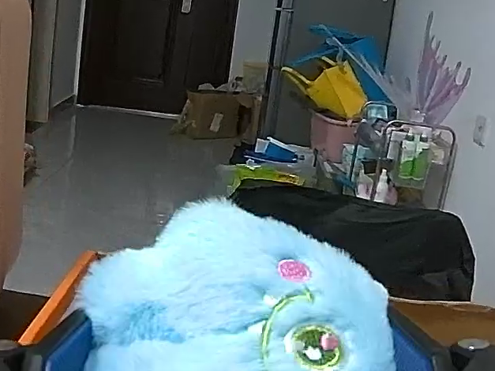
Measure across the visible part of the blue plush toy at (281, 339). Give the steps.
Physical size ≈ 6.9 cm
Opposite edges: (94, 338), (392, 340)
Size in pixels = √((392 - 94)² + (340 - 338)²) = 298 px
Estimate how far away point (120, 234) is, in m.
2.44
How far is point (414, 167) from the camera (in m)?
1.76
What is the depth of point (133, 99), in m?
4.65
